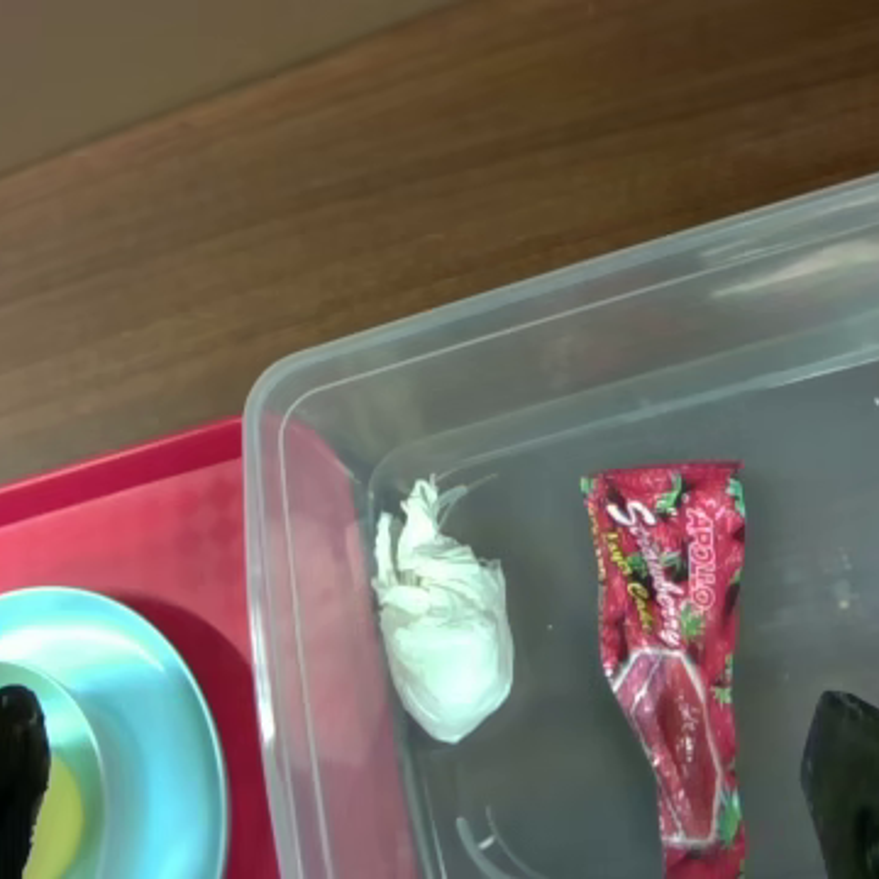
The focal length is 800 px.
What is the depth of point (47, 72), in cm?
41.7
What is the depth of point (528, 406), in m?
0.308
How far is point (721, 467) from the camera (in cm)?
28.2
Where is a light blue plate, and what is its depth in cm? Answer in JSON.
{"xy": [59, 631], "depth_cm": 33.5}
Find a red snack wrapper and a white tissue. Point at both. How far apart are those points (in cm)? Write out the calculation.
Red snack wrapper: pixel (667, 511), depth ≈ 27.9 cm
White tissue: pixel (435, 584), depth ≈ 27.5 cm
Difference across the image ≈ 8.6 cm
Depth difference = 27.9 - 27.5 = 0.4 cm
Total distance = √(difference across the image² + depth difference²) = √(8.6² + 0.4²) = 8.6 cm
